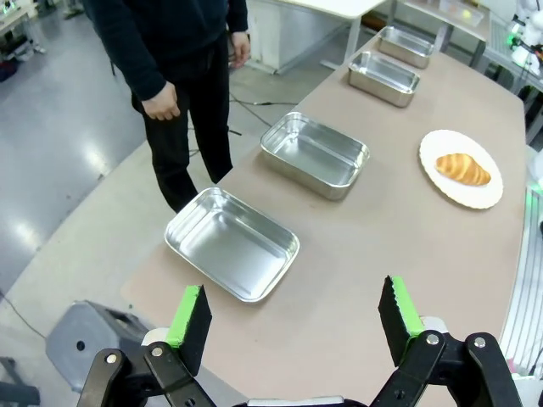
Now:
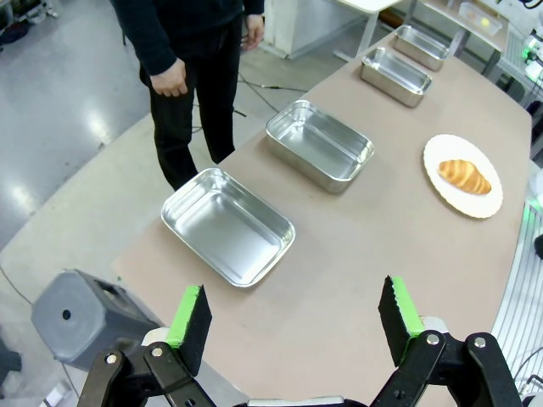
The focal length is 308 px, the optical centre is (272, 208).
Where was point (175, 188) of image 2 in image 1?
[177, 211]
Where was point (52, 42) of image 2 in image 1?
[42, 78]
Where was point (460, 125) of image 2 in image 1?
[452, 119]
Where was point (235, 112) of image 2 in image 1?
[230, 131]
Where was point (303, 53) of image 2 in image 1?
[291, 67]
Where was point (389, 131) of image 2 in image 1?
[383, 133]
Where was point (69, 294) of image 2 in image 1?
[82, 325]
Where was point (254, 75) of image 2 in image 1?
[245, 94]
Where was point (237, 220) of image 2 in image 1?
[241, 237]
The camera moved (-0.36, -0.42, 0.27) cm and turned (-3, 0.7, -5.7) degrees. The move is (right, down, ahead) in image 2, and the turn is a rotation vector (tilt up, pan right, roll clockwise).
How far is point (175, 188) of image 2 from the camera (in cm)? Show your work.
Same point in image 1: (177, 211)
Lens distortion: small
Without the rotation = (177, 211) rotated by (3, -0.7, 5.7) degrees = (174, 185)
Parallax in y = 185 - 188 = -3 px, too small to triangulate
Depth by eye ≈ 141.7 cm
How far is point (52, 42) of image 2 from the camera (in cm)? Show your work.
Same point in image 1: (42, 78)
Lens distortion: too large to triangulate
Depth by eye ≈ 228.7 cm
